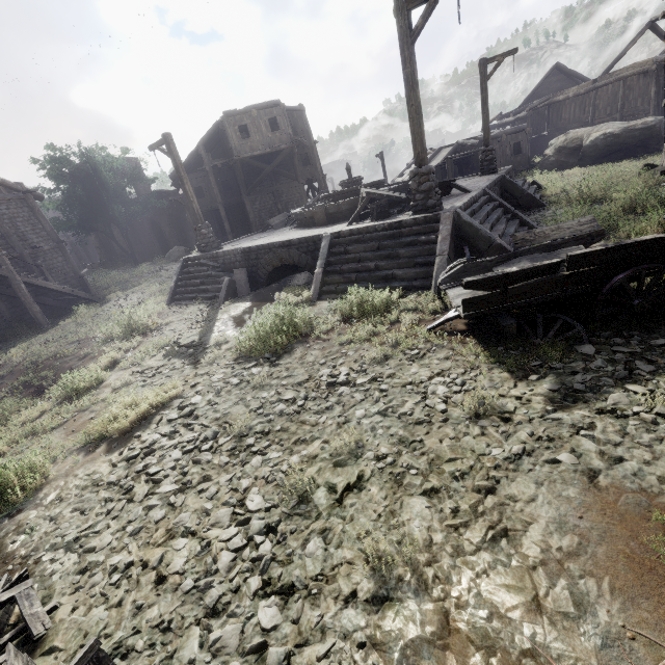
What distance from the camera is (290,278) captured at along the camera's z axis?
13.2 metres

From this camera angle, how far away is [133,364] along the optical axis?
28.2ft

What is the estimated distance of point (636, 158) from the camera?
64.0 feet

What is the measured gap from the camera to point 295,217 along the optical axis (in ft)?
48.7

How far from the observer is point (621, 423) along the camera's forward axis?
11.3 feet

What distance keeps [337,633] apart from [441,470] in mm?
1686

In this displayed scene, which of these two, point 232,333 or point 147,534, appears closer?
point 147,534

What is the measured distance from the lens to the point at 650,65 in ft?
77.8

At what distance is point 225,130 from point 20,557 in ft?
91.5

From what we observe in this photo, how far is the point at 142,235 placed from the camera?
37.8 m

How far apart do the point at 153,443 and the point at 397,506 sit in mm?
3907

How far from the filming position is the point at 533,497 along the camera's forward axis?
2.96 m

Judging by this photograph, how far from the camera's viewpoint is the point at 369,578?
8.83ft

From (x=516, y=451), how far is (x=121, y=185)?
37600 millimetres

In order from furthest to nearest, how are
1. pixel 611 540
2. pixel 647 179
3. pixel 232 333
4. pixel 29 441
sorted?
pixel 647 179 → pixel 232 333 → pixel 29 441 → pixel 611 540

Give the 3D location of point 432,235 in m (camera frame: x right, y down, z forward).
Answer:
(2.55, -2.47, 8.45)

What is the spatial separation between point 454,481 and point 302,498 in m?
1.58

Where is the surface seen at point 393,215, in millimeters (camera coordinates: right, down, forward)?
(2024, -3892, 11070)

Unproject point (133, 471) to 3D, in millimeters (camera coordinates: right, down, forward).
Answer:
(-2793, 1947, 4668)

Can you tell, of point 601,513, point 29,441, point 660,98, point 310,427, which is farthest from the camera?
point 660,98

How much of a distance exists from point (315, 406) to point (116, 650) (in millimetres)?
3110

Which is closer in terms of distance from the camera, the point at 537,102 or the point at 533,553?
the point at 533,553

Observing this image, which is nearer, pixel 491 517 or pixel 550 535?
pixel 550 535
